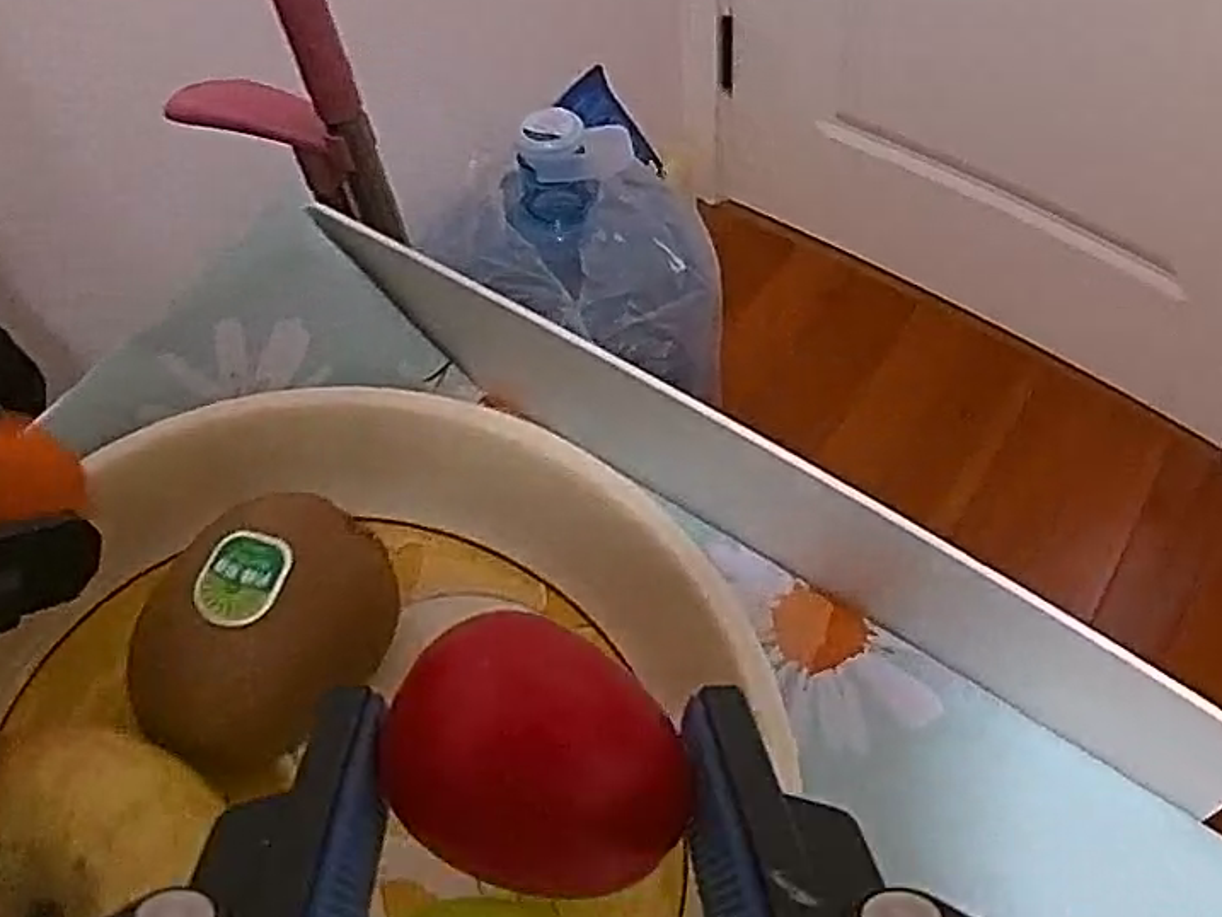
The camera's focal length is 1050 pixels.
Pick the green sticker @ (244, 573) as your reference: is the larger red fruit @ (527, 757) to the left or to the right in the frame? Right.
width of the larger red fruit @ (527, 757) less than 0.7 inches? Write 1 for yes and 0 for no. 0
relative to the camera, is the larger red fruit @ (527, 757) farther or closer than the green sticker @ (244, 573)? Closer.
